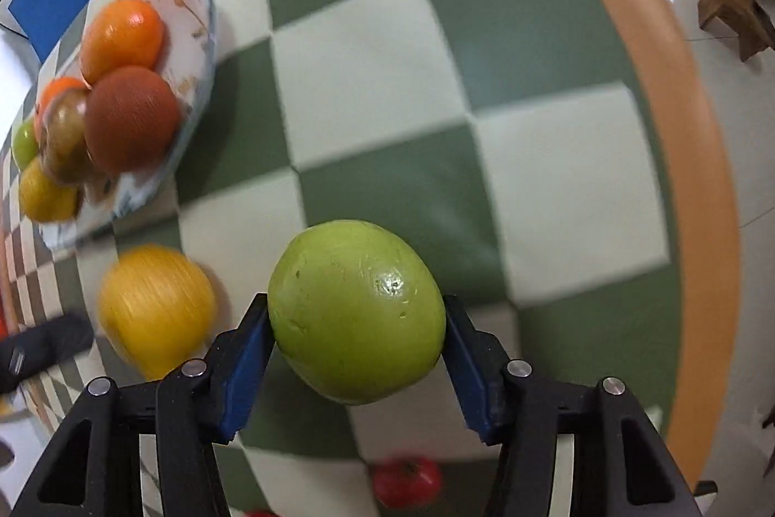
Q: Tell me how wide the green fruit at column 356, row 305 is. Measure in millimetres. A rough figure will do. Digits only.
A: 50
